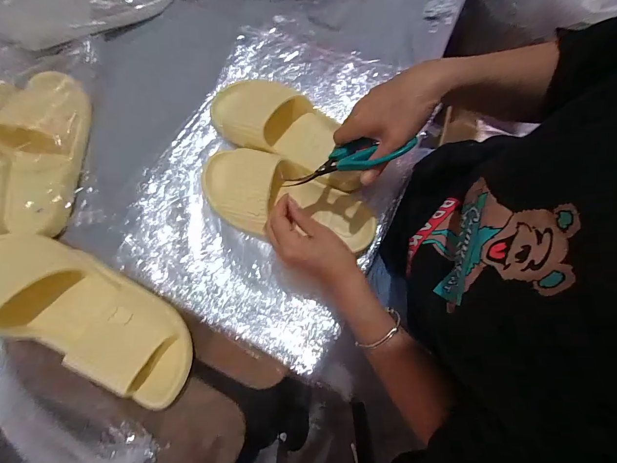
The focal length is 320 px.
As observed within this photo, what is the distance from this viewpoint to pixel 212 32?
0.52m

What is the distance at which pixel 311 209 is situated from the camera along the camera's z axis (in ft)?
1.38

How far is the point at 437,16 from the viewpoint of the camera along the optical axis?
495mm

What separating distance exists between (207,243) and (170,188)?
0.10 m

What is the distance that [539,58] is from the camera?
326mm

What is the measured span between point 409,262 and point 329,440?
878mm

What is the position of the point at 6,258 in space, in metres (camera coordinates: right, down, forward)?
(-0.358, 0.032, 0.376)

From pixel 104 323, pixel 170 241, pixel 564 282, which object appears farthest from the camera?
pixel 170 241

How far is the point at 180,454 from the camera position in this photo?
380mm

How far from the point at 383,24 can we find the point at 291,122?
0.23 metres

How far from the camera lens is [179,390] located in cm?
38.4

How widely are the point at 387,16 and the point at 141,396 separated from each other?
633mm

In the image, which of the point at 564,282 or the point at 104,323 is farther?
the point at 104,323

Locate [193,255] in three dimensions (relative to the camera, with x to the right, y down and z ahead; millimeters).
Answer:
(-156, 32, 429)

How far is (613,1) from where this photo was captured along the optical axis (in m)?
0.57

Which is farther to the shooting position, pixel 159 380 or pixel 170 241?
pixel 170 241

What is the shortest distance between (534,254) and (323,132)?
30.3 centimetres

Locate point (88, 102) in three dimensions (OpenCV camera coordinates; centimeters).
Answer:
(-33.1, -19.3, 47.8)

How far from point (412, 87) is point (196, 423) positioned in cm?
44.8

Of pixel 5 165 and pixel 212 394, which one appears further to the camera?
pixel 5 165

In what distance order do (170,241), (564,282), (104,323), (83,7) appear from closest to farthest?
1. (564,282)
2. (104,323)
3. (170,241)
4. (83,7)

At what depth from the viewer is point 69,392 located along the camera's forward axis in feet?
1.31

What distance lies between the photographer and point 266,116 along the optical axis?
42.7 centimetres
